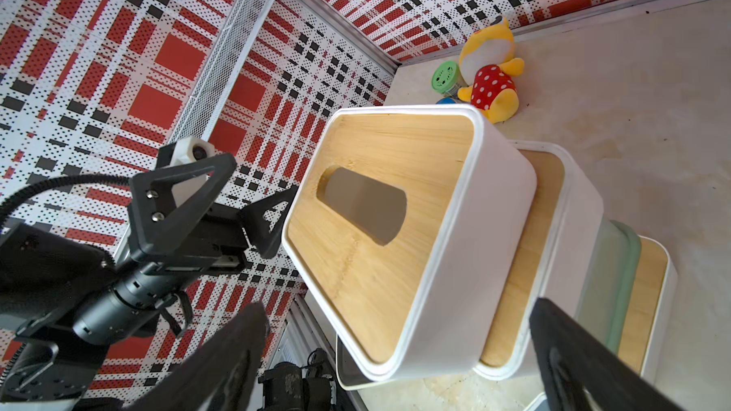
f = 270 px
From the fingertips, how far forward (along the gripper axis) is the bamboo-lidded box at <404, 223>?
about 1.9 inches

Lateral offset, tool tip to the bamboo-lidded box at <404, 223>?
right 0.2 inches

